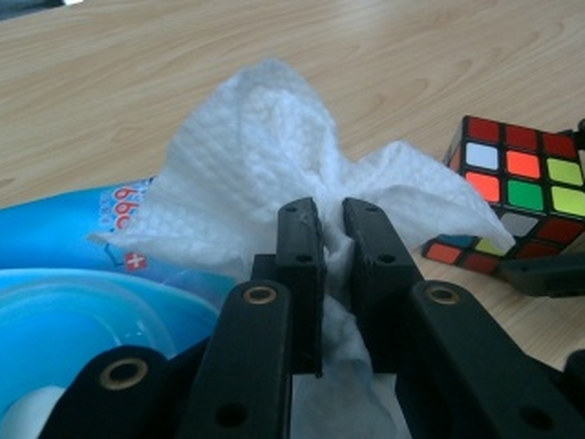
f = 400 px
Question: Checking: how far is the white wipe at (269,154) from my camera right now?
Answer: about 11.5 centimeters

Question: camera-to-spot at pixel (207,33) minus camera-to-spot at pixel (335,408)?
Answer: about 25.6 centimeters

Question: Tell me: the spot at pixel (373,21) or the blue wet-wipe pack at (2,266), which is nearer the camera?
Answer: the blue wet-wipe pack at (2,266)

